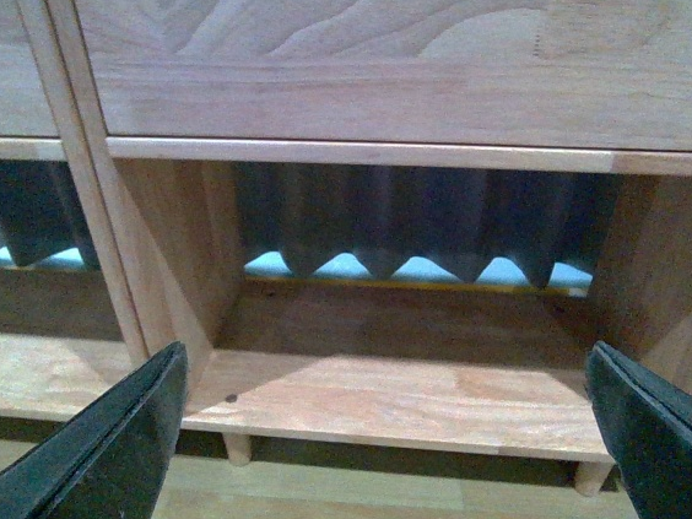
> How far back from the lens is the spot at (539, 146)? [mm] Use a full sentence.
Measured from the camera, the spot at (539, 146) is 365 mm away.
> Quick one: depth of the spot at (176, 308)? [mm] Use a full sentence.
In this image, the depth of the spot at (176, 308) is roughly 560 mm.
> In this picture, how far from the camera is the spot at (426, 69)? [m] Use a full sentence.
From where the picture was taken, the spot at (426, 69) is about 0.335 m away.
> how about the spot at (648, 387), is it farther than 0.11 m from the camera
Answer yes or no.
No
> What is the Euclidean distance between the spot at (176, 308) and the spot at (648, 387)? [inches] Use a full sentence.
Between the spot at (176, 308) and the spot at (648, 387), the distance is 21.2 in.
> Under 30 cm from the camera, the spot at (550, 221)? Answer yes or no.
No
